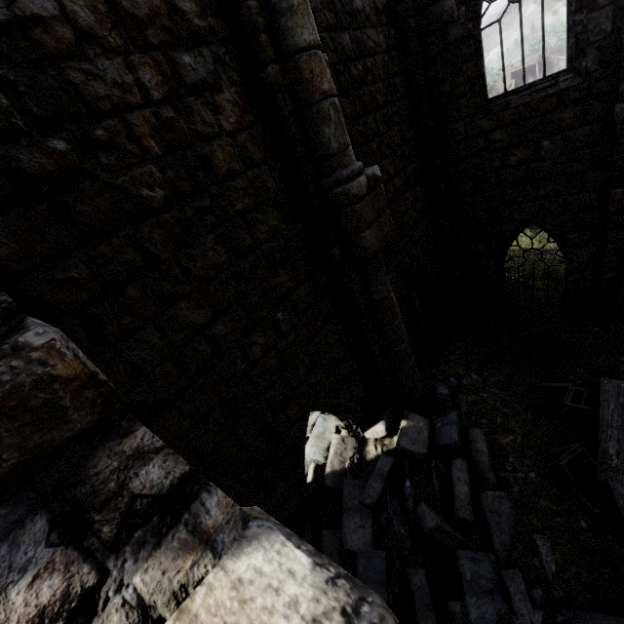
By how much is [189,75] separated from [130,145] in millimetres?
1210

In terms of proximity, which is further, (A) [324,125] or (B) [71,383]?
(A) [324,125]

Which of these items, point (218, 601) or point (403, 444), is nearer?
point (218, 601)

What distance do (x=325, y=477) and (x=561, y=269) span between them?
11322mm

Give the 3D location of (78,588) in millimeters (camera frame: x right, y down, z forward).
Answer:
(-778, 921, 1039)

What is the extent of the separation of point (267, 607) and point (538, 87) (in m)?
9.52

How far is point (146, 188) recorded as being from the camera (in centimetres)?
334

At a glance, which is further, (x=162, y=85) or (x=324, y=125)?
(x=324, y=125)

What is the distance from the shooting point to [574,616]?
3.98m

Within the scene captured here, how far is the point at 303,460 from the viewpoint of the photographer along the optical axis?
18.0 feet

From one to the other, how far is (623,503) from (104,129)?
25.5 ft

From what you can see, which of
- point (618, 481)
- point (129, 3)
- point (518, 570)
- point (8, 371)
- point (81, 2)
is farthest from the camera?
point (618, 481)

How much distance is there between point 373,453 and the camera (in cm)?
645

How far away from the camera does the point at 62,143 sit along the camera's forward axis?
2.80 m

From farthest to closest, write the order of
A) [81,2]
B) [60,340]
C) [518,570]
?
[518,570] > [81,2] > [60,340]

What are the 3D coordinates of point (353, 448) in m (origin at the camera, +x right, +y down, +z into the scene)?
(0.88, 2.88, 6.60)

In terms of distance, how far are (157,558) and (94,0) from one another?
14.6 feet

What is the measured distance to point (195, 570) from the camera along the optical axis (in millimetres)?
1081

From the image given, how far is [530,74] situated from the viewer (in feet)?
201

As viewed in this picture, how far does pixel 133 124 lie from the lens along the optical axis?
3.21 meters

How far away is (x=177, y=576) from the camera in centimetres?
107

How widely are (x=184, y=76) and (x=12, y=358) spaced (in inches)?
150

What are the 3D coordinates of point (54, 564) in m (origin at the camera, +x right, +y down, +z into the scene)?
(-0.89, 0.87, 1.08)
